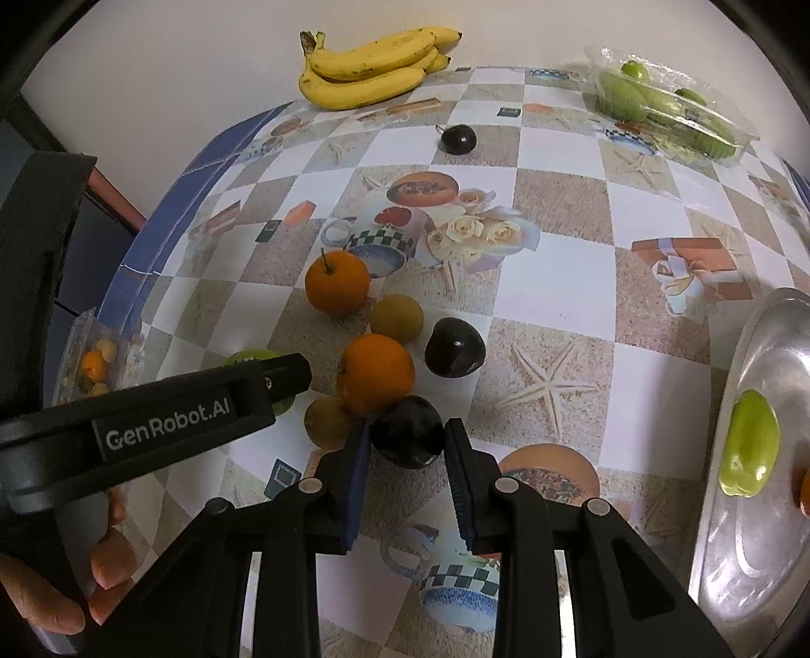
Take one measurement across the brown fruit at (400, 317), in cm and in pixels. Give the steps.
Actual span ≈ 2.6 cm
Endpoints: (373, 307), (422, 326)
Span in the image = √((422 − 373)² + (326 − 307)²) = 53 px
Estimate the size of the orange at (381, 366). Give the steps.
Actual span ≈ 3.4 cm
Endpoints: (338, 392), (408, 352)
Span in the image = √((408 − 338)² + (392 − 352)²) = 81 px
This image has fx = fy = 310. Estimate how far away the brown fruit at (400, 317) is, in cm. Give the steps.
Distance = focal length × actual span ÷ span in the image = 310 × 2.6 ÷ 53 = 15.2 cm
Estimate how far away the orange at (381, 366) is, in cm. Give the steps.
Distance = focal length × actual span ÷ span in the image = 310 × 3.4 ÷ 81 = 13.0 cm
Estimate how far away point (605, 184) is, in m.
0.160
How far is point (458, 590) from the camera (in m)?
0.108
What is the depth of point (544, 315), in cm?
14.6
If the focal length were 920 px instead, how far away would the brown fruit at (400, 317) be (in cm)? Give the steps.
Distance = focal length × actual span ÷ span in the image = 920 × 2.6 ÷ 53 = 45.1 cm
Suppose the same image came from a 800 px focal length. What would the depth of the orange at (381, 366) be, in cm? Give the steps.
Distance = focal length × actual span ÷ span in the image = 800 × 3.4 ÷ 81 = 33.6 cm
